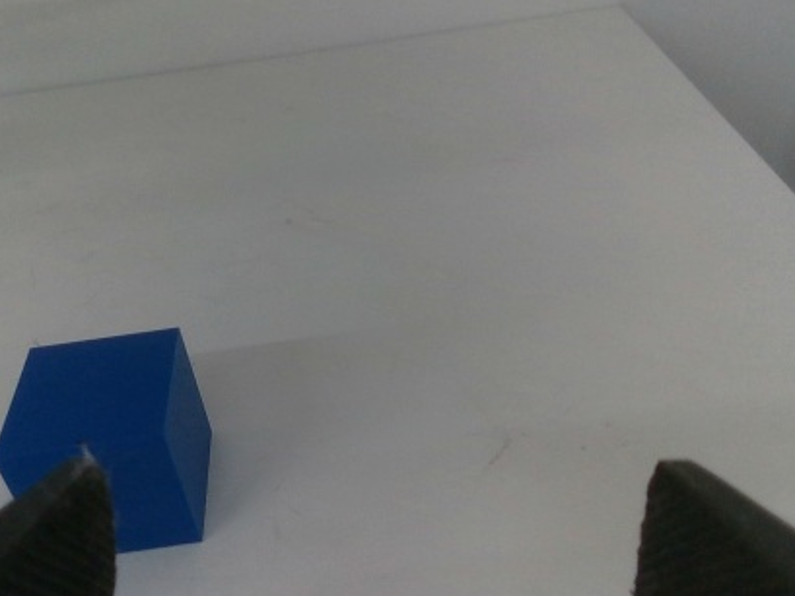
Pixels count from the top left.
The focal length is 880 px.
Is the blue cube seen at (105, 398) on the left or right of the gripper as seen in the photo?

Left!

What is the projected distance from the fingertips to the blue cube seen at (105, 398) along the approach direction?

Estimated 0.133 m.

